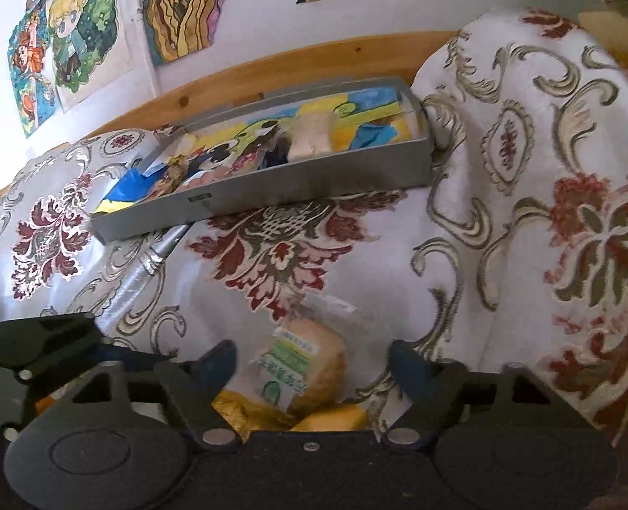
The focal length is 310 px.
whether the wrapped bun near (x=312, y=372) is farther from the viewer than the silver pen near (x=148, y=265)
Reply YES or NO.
NO
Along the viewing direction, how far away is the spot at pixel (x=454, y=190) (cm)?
The camera is 18.8cm from the spot at pixel (x=454, y=190).
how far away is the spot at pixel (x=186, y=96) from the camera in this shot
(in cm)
The depth is 43.6cm.
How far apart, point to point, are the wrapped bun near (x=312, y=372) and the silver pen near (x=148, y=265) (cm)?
About 18.5cm.
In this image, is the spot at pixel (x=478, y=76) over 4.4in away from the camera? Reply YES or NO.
YES
